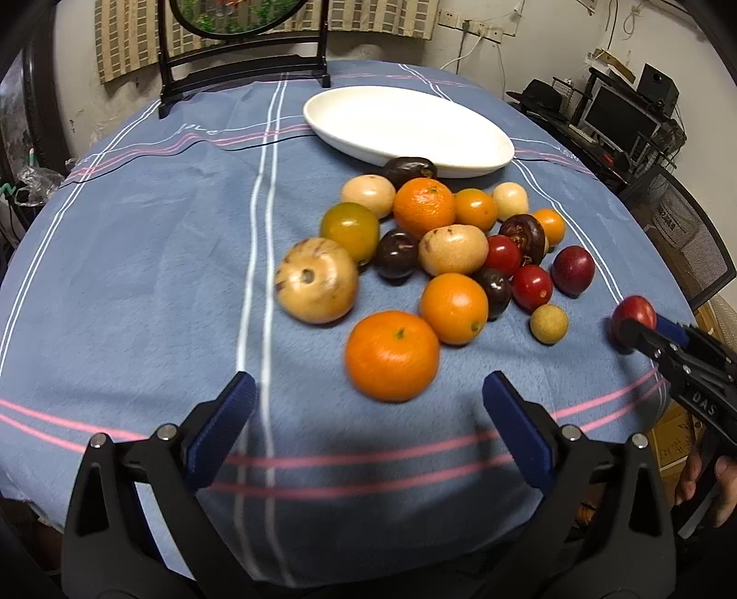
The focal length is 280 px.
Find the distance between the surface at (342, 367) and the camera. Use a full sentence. The z-distance from the camera to the surface at (342, 367) is 14.1 cm.
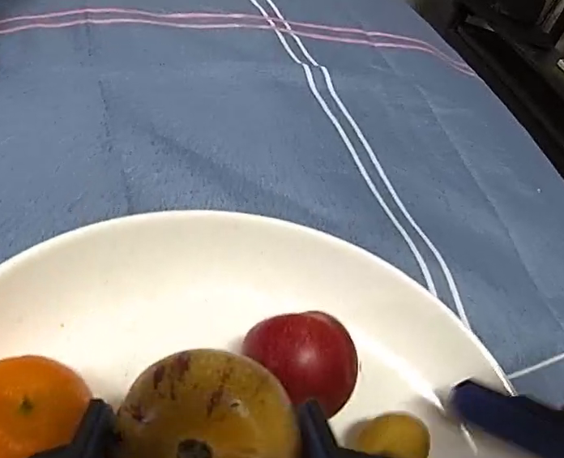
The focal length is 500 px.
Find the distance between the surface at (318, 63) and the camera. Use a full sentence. The z-distance from the camera to the surface at (318, 63) is 33.9 cm.
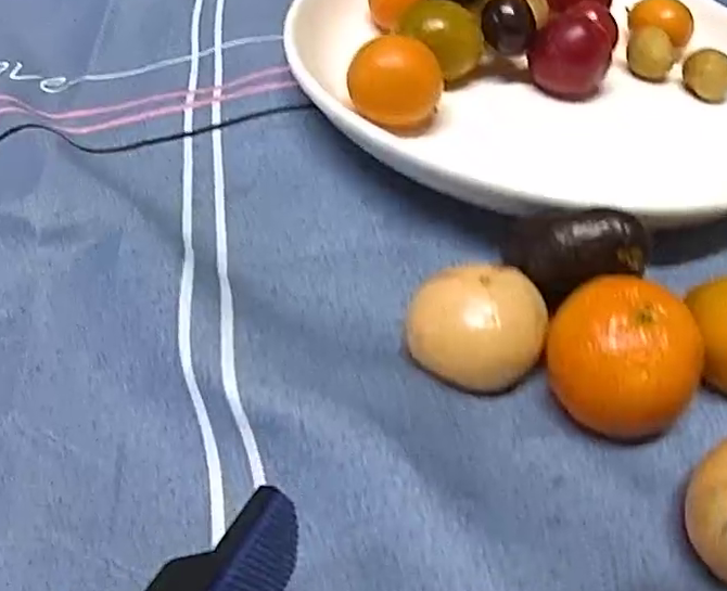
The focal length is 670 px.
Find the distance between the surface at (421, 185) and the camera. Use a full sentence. The z-distance from the camera to the surface at (421, 185) is 25.5 cm.
